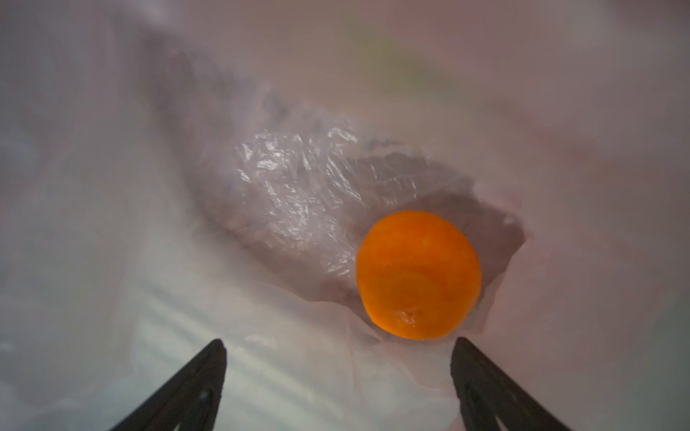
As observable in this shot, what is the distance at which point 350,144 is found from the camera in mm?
142

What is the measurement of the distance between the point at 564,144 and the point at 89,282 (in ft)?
1.074

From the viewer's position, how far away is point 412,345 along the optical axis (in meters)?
0.164

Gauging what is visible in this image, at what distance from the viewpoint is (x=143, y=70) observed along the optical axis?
0.478ft

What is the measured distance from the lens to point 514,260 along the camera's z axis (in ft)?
0.478

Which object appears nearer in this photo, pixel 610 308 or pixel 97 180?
pixel 610 308

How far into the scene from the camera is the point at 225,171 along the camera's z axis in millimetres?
154

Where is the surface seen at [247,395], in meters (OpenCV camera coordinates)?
(-0.072, 0.132, 0.188)

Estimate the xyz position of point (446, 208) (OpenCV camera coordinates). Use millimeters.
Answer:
(63, -3, 143)

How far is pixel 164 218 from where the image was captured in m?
0.166

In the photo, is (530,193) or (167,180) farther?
(167,180)

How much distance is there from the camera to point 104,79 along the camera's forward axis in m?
0.149

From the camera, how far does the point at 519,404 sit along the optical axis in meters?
0.063

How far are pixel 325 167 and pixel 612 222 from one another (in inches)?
6.53

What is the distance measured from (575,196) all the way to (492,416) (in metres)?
0.123

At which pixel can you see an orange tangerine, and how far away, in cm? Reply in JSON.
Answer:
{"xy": [418, 274], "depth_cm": 12.0}

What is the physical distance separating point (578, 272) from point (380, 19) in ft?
0.579

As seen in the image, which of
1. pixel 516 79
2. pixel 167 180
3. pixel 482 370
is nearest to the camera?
pixel 482 370
